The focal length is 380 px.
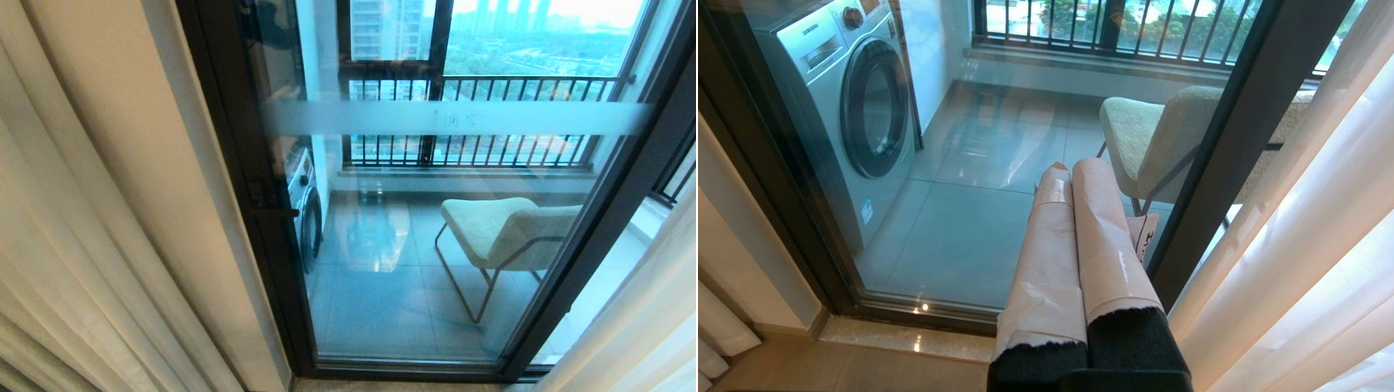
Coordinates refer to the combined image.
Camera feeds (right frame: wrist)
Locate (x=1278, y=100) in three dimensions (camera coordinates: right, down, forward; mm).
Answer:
(384, -158, 620)

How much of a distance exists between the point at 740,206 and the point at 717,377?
0.663 metres

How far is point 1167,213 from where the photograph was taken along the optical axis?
847mm

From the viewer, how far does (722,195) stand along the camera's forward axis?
2.527 feet

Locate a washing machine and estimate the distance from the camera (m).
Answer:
[851,104], 0.743 m

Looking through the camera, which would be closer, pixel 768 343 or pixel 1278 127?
pixel 1278 127

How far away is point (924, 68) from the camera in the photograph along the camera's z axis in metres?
0.684

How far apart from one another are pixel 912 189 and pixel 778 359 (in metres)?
0.789

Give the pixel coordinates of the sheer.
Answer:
(1319, 222)

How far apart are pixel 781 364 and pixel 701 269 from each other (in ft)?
1.315

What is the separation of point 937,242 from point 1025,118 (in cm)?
47.8

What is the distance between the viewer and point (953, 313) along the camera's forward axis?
1224 mm

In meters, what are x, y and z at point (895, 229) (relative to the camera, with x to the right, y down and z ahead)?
(-0.405, 0.091, 1.005)

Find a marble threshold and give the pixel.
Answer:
(898, 339)

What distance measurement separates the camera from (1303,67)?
0.582 meters

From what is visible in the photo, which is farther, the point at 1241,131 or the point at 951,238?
the point at 951,238

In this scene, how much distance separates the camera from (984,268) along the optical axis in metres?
1.085

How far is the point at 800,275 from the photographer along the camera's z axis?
41.43 inches

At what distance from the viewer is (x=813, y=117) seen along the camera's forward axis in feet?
2.519
